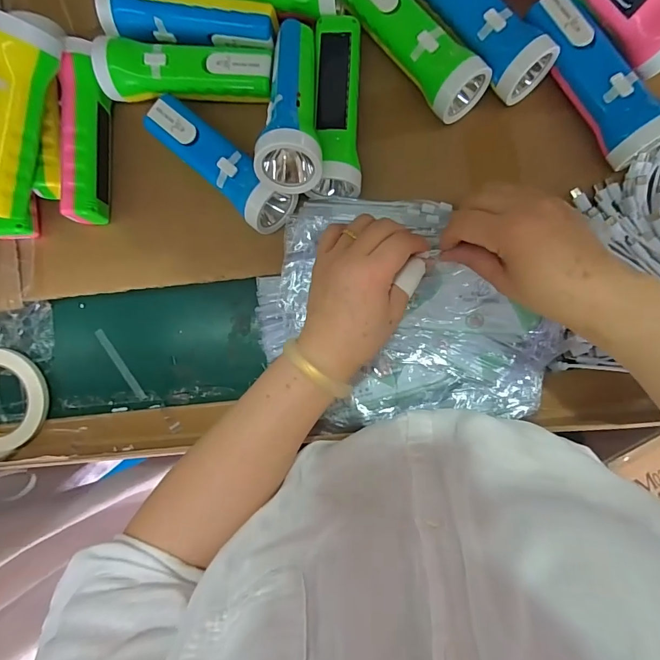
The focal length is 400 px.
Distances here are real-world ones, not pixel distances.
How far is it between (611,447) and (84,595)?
2.731 ft

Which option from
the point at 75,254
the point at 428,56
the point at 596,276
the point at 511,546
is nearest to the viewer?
the point at 511,546

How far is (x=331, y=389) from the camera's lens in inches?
12.13

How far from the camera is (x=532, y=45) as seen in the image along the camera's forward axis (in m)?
0.317

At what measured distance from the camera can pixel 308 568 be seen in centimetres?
22.4

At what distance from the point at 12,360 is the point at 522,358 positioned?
0.527 metres

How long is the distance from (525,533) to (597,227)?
0.832 ft

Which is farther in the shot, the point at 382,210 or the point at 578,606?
the point at 382,210

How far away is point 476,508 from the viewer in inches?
9.43

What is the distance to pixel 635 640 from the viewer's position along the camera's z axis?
0.162m

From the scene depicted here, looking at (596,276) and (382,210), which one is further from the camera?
(382,210)

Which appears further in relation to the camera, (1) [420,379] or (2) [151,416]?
(2) [151,416]

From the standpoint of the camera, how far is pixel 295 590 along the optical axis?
0.698 ft

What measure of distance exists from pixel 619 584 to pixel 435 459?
12.5 centimetres

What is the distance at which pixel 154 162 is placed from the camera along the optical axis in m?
0.434

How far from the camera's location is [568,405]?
37.7 centimetres

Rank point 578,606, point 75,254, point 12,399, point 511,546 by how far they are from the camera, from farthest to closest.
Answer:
point 12,399 > point 75,254 > point 511,546 > point 578,606

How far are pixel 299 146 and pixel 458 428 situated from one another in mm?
258

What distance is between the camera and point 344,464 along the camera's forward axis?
33.7cm

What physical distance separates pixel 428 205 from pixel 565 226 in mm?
126

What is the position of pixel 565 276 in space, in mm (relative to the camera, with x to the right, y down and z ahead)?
(154, -35, 249)

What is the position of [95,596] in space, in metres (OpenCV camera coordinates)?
(-0.148, 0.169, 0.264)

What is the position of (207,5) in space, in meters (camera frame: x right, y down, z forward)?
(-0.110, -0.297, 0.368)
